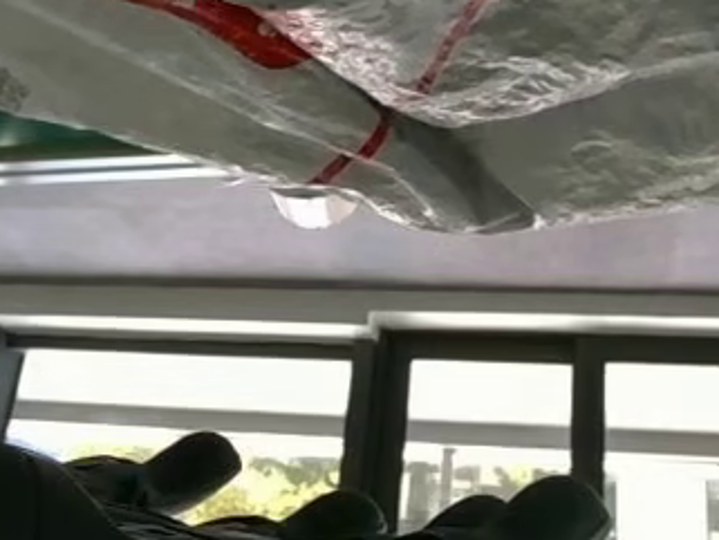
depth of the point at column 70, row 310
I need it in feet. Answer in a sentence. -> The depth is 10.7 ft.
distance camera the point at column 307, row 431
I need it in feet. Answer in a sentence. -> The depth is 10.7 ft.
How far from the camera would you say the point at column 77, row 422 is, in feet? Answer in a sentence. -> I'd estimate 11.1 ft.
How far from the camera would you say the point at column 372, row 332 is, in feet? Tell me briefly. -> Roughly 10.5 ft.
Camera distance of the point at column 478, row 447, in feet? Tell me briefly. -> About 10.3 ft from the camera.
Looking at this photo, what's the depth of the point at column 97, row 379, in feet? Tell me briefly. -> Estimated at 11.2 ft.
